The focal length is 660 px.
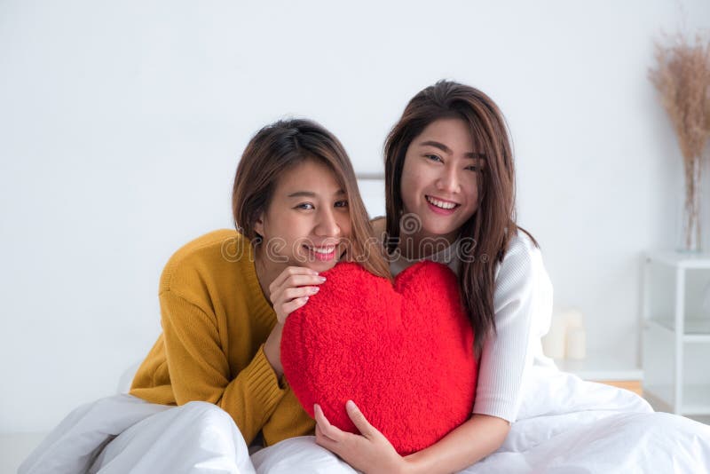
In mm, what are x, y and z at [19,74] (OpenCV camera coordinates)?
(-1258, -610, 2477)

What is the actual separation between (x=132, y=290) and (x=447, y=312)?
1726mm

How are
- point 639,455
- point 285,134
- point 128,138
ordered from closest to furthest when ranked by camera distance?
point 639,455 < point 285,134 < point 128,138

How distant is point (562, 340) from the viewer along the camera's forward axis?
265 centimetres

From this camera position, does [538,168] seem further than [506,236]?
Yes

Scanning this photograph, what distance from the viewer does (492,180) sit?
1.25 metres

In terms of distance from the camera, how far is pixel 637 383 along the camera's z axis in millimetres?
2426

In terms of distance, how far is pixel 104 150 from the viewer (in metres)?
2.53

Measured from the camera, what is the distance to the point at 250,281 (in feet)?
4.35

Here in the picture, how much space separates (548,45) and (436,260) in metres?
1.64

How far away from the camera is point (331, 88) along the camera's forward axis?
8.59 feet

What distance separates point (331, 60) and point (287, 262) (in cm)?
151

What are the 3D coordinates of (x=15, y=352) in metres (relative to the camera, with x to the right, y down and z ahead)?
(-1.32, 0.45, 2.57)

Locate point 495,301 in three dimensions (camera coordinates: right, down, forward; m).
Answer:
(0.27, 0.12, 1.26)

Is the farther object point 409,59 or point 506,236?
point 409,59

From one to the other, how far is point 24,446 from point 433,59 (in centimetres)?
215

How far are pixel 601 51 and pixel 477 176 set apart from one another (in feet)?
5.77

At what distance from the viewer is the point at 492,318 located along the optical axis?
1225 mm

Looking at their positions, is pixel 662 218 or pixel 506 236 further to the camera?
pixel 662 218

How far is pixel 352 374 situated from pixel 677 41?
7.72 feet

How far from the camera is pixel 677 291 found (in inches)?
99.7

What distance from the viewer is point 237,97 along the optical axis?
2.57 meters

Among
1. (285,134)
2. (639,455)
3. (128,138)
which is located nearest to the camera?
(639,455)
